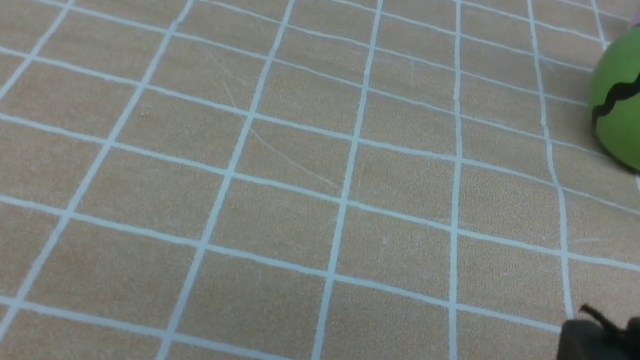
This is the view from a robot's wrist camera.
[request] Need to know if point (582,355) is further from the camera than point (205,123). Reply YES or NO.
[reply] NO
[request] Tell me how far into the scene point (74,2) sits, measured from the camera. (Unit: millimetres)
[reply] ~332 millimeters
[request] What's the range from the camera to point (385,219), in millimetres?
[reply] ~275 millimeters
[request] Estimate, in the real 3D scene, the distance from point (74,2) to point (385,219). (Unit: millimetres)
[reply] ~185 millimeters
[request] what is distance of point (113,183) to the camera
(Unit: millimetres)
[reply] ~259 millimeters
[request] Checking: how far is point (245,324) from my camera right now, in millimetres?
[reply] ~228 millimeters
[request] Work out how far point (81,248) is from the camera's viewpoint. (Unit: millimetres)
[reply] ~236 millimeters
